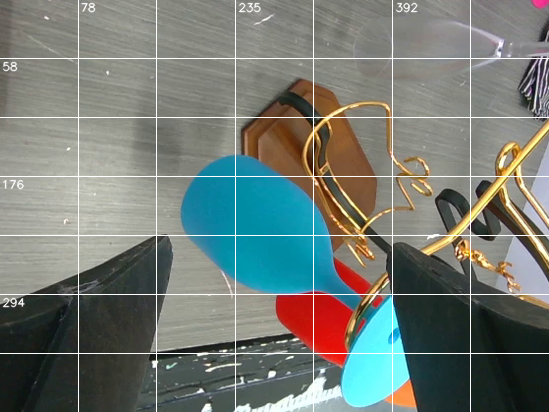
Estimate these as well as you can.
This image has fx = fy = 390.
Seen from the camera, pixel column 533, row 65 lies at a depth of 628 millimeters.
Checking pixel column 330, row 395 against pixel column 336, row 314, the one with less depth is pixel column 336, row 314.
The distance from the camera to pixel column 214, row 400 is 501 millimeters.
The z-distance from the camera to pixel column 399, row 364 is 188 millimeters.
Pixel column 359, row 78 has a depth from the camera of 463 millimeters.
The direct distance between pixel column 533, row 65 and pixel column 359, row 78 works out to 381 millimeters.
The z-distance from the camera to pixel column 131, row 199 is 371 millimeters.
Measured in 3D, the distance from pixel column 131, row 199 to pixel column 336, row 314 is 218 millimeters.
